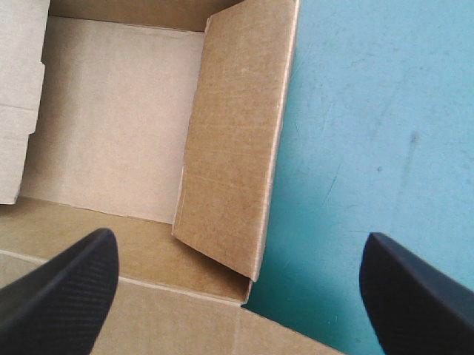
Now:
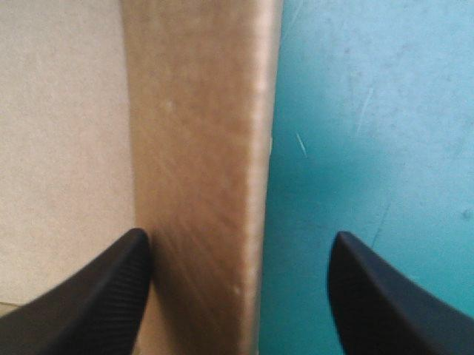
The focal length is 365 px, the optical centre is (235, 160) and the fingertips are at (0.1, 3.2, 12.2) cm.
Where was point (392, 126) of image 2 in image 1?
[342, 122]
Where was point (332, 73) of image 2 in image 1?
[314, 95]
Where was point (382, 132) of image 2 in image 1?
[337, 124]
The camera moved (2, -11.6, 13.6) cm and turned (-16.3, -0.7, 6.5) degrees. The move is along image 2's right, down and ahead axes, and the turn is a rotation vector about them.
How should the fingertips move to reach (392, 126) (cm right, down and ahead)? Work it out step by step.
Match in image 1: (342, 122)
Lens distortion: small
With the camera's turn undone = (342, 122) rotated by (16.3, 0.7, -6.5) degrees = (344, -3)
Shift in y = -3 − 126 = -129 px
Pixels from centre = -3 − 160 = -163 px
Depth = (focal length × move down − pixels from centre × move ahead) / shift = (365 × (-11.6) − (-163) × 13.6) / (-129) = (-4234 − (-2216.8)) / (-129) = -2017.2 / (-129) = 15.6 cm
Right of the camera = (x − centre x) × depth / focal length = (392 − 235) × 15.6 / 365 = 6.7 cm
Down from the camera = (y − centre y) × depth / focal length = (126 − 160) × 15.6 / 365 = -1.5 cm
From the fingertips = (right, down, depth) − fingertips = (6.7, -1.5, 15.6) − (0.1, 3.2, 12.2) = (6.6, -4.7, 3.4) cm
Would closing now pinch that exact spot? no
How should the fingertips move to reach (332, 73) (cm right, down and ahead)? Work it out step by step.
Match in image 1: (314, 95)
Lens distortion: small
With the camera's turn undone = (314, 95) rotated by (16.3, 0.7, -6.5) degrees = (312, -32)
Shift in y = -32 − 73 = -105 px
Pixels from centre = -32 − 160 = -192 px
Depth = (focal length × move down − pixels from centre × move ahead) / shift = (365 × (-11.6) − (-192) × 13.6) / (-105) = (-4234 − (-2611.2)) / (-105) = -1622.8 / (-105) = 15.5 cm
Right of the camera = (x − centre x) × depth / focal length = (332 − 235) × 15.5 / 365 = 4.1 cm
Down from the camera = (y − centre y) × depth / focal length = (73 − 160) × 15.5 / 365 = -3.7 cm
From the fingertips = (right, down, depth) − fingertips = (4.1, -3.7, 15.5) − (0.1, 3.2, 12.2) = (4.0, -6.9, 3.3) cm
Would closing now pinch that exact spot? no
